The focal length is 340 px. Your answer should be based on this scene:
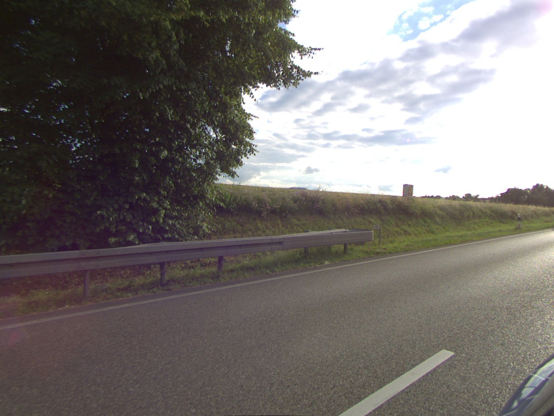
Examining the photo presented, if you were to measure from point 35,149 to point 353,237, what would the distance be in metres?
8.03

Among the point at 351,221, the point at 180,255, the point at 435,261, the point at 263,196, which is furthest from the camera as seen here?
the point at 351,221

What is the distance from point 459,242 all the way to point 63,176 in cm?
1365

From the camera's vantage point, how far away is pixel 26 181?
676cm

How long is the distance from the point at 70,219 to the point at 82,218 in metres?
0.30

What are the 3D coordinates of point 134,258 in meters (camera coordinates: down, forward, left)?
(0.83, 5.79, 2.44)

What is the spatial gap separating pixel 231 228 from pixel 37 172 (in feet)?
19.6

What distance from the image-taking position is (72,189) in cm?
725

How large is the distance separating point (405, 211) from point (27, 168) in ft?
61.4

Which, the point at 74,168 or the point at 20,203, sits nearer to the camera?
the point at 20,203

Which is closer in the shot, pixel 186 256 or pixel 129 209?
pixel 186 256

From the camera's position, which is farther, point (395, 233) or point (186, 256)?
point (395, 233)

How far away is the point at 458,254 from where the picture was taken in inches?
411

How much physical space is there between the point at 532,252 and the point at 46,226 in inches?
535

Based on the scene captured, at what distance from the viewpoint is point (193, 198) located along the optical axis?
9649 millimetres

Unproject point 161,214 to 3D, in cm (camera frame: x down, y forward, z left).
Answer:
(15, 849, 290)

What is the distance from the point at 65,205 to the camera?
7.25 m

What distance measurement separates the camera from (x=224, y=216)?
12.2 metres

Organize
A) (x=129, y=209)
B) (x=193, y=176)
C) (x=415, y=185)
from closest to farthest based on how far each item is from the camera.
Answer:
1. (x=129, y=209)
2. (x=193, y=176)
3. (x=415, y=185)

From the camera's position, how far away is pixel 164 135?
837 cm

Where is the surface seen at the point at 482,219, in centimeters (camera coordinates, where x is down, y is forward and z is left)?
(88, 2658, -1556)

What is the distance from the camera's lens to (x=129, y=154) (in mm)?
7604

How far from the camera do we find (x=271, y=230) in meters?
12.6
